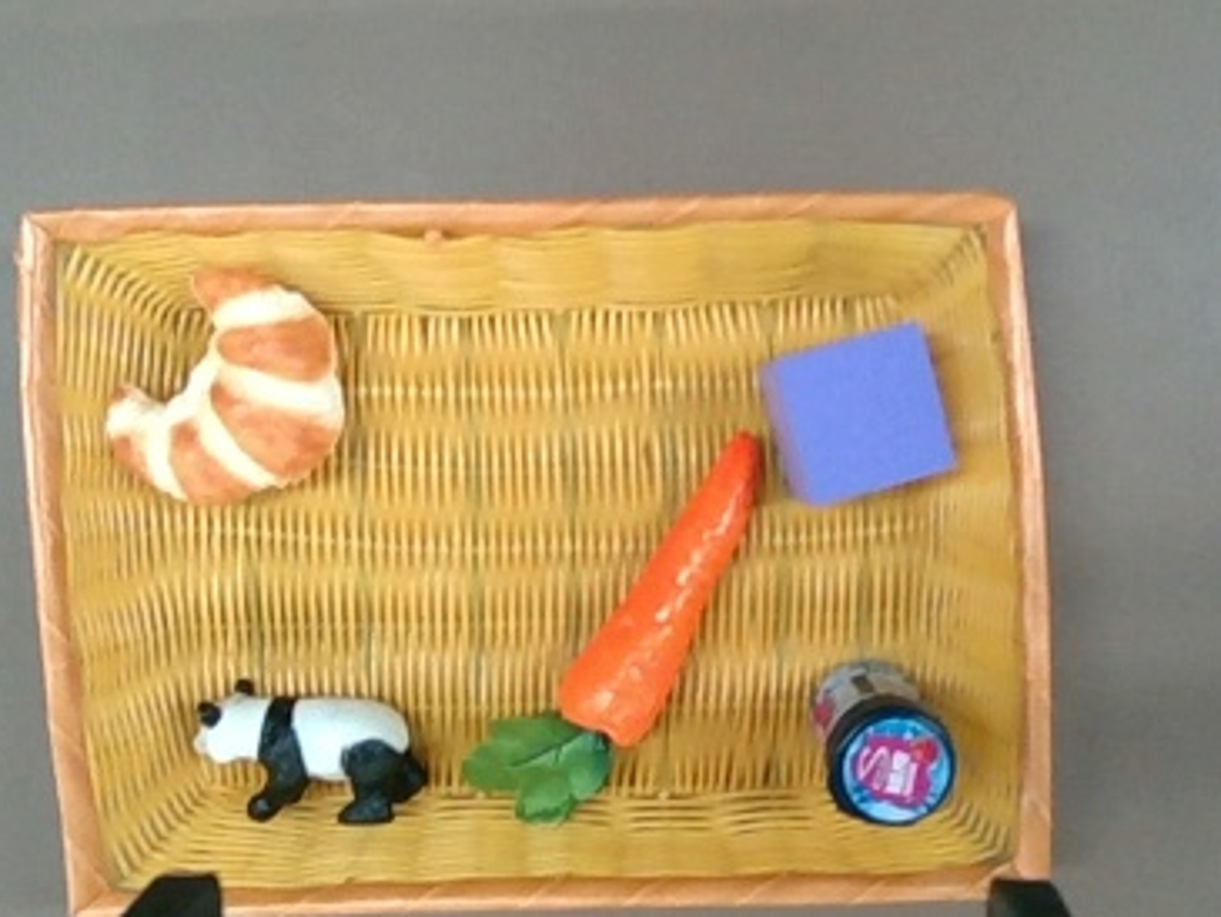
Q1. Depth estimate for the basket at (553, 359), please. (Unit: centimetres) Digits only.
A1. 57.1

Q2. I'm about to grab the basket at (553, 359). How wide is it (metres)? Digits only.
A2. 0.279

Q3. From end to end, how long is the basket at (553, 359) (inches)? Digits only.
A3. 15.6

